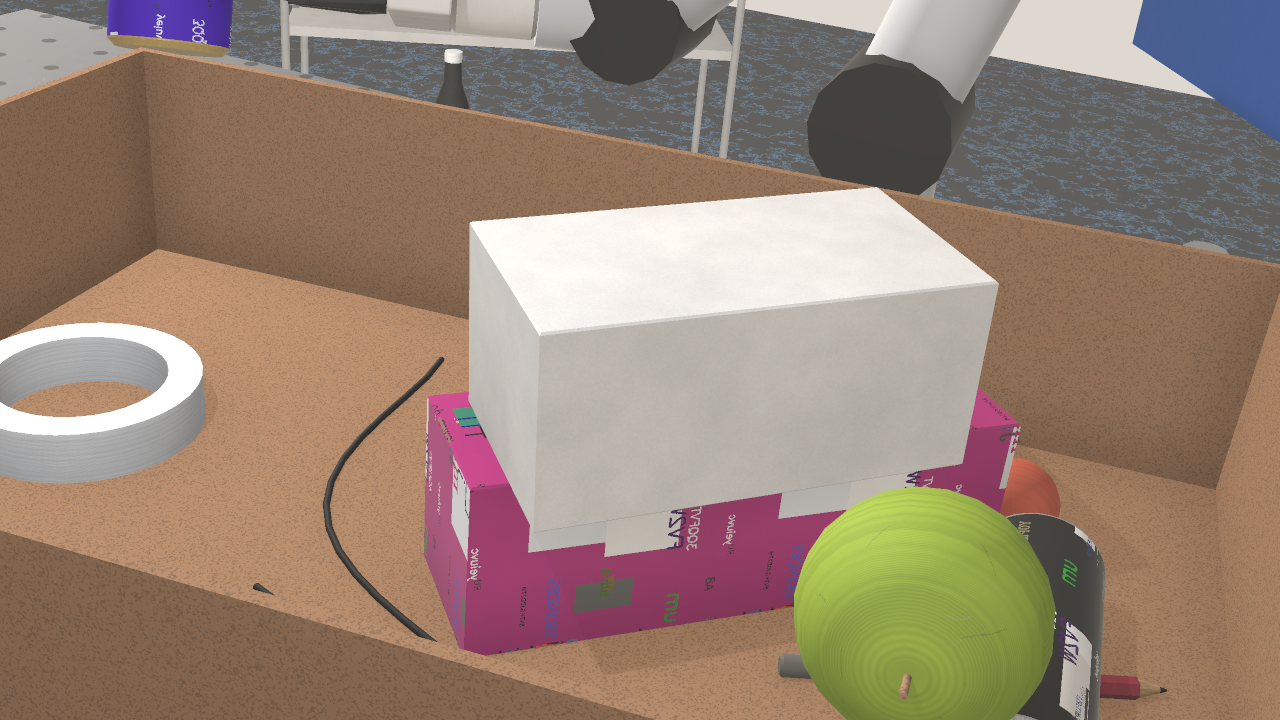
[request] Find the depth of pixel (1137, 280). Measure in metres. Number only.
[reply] 0.663
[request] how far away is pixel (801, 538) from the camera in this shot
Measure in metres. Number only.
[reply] 0.563
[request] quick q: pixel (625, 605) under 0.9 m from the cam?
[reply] Yep.
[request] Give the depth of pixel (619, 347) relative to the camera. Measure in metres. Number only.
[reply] 0.455
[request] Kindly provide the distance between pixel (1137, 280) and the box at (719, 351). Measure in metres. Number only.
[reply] 0.283
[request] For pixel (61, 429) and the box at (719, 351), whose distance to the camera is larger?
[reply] pixel (61, 429)
